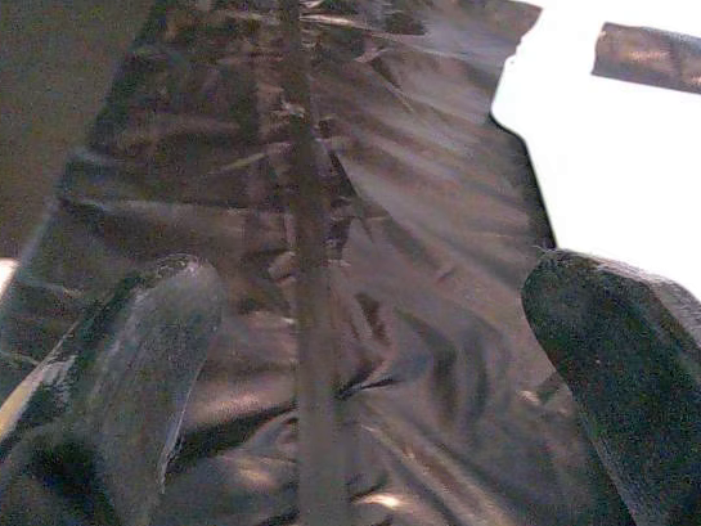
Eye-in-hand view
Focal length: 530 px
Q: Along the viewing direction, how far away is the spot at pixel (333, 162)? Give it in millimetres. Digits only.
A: 268
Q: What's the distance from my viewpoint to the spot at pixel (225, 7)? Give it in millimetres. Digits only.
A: 377
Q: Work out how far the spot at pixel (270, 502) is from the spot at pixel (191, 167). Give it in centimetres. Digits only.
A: 16
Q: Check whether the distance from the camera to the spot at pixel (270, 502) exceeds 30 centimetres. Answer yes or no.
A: no
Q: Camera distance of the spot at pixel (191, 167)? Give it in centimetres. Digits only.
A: 25
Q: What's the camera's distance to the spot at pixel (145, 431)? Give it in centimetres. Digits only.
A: 7
